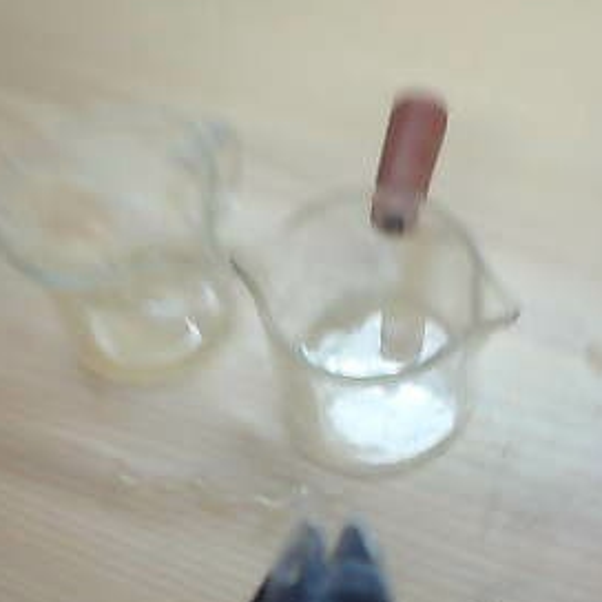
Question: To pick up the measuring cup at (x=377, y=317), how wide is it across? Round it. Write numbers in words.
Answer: Seven centimetres

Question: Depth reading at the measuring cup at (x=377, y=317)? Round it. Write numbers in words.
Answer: Thirty-two centimetres

